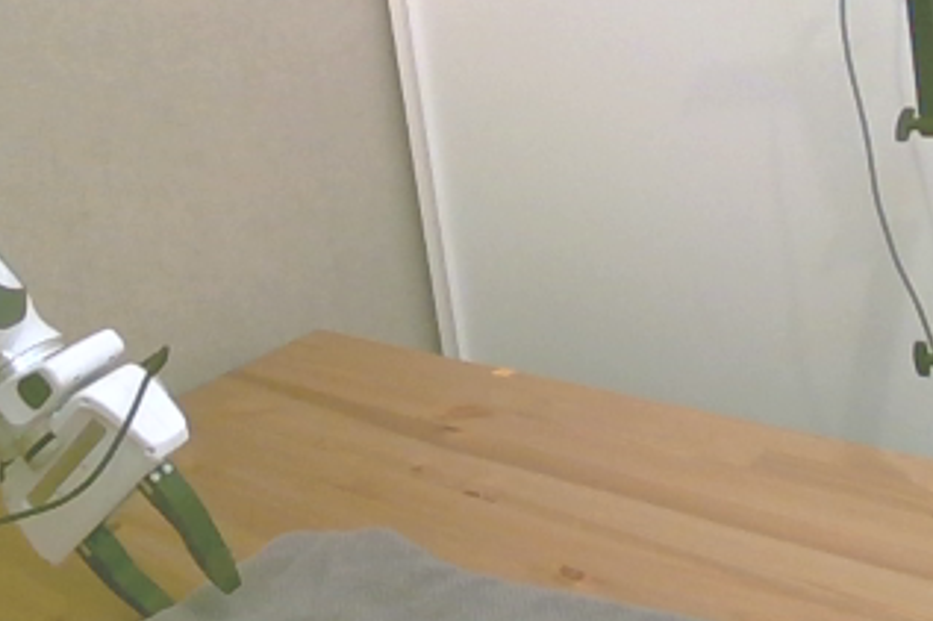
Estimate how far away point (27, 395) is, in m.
0.81
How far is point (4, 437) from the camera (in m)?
0.82
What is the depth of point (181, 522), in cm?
81.4
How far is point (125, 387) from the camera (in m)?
0.80
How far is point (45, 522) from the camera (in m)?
0.88
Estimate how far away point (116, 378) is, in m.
0.81
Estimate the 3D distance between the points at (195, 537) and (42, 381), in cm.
15.1
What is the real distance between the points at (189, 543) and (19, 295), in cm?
20.8
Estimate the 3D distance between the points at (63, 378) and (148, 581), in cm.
19.0
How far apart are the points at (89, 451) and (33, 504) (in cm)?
10.1
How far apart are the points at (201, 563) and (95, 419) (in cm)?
12.5
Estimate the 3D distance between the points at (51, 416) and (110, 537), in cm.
12.5
